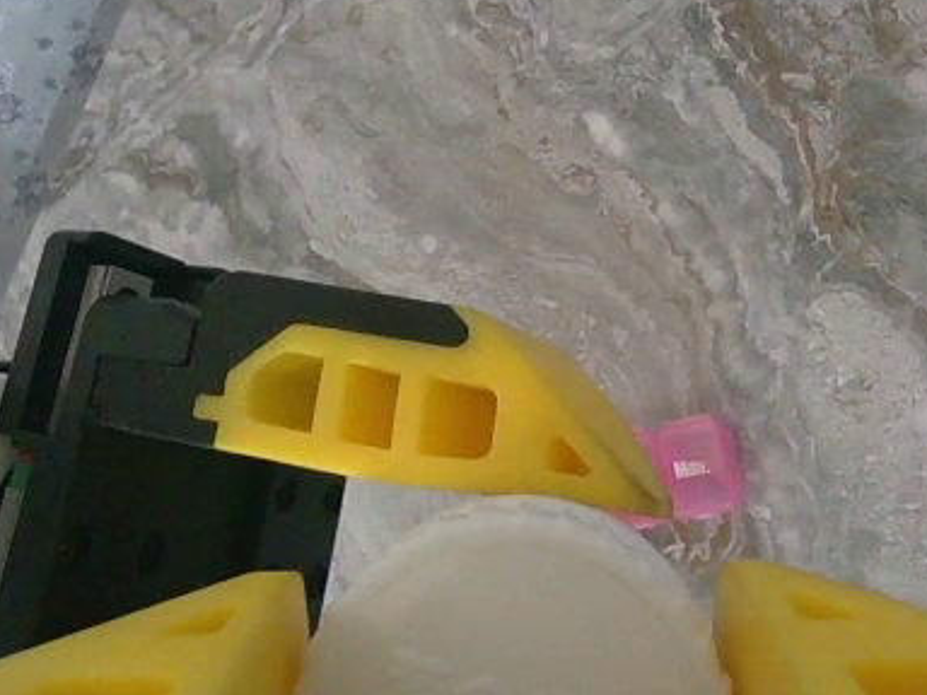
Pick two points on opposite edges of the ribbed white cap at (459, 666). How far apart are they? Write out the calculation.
True size ~ 3.7 cm
Edges: (307, 666), (718, 666)
Apparent size = 718 - 307 = 411 px
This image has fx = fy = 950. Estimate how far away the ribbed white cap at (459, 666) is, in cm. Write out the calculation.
Distance from the camera = focal length * true size / apparent size = 950 * 3.7 / 411 = 8.6 cm
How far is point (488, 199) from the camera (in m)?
0.504
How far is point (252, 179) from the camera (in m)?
0.601
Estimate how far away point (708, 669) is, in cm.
8.4
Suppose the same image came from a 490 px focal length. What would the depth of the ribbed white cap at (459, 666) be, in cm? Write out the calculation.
Distance from the camera = focal length * true size / apparent size = 490 * 3.7 / 411 = 4.4 cm
